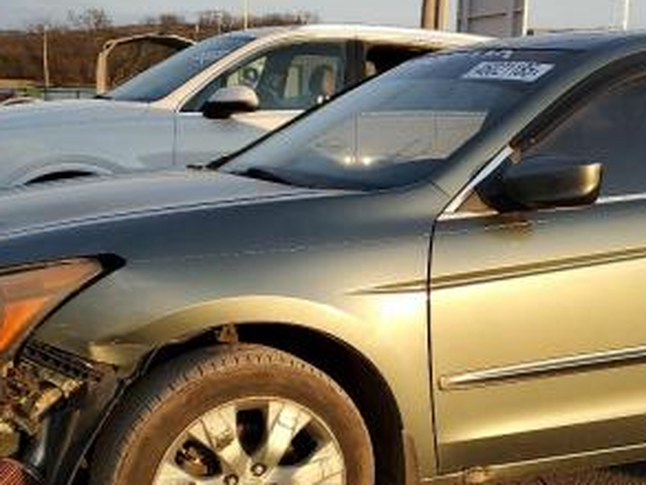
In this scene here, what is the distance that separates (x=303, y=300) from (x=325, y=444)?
0.42 metres

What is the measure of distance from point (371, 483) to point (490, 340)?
1.81 ft

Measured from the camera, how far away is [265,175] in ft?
13.7

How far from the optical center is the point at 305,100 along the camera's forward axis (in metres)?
8.10

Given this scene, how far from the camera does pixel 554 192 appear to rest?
3455 mm

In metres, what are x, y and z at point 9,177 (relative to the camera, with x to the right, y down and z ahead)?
(-1.82, -0.37, 7.19)

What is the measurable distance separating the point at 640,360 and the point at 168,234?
1.53m

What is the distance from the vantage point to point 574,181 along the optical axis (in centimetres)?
345

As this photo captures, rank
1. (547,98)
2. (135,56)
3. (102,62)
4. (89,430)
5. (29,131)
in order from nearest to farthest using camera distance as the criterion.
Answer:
(89,430) < (547,98) < (29,131) < (102,62) < (135,56)

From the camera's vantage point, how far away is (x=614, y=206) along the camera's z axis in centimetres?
373

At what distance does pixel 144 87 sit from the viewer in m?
8.09

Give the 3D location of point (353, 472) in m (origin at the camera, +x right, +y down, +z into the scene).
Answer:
(0.09, 0.66, 3.39)

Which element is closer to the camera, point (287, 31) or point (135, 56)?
point (287, 31)

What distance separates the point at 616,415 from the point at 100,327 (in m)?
1.63

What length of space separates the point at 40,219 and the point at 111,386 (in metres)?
0.63

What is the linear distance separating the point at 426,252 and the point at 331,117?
129 cm

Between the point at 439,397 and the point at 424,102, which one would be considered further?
the point at 424,102

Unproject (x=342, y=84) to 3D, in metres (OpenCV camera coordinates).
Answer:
(0.14, -1.06, 8.15)

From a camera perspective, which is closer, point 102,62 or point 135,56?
point 102,62

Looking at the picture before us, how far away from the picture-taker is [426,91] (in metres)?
4.34

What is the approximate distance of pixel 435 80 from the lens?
14.4 ft

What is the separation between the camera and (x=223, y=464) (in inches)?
129

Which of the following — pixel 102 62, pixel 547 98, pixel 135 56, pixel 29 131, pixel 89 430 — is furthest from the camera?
pixel 135 56
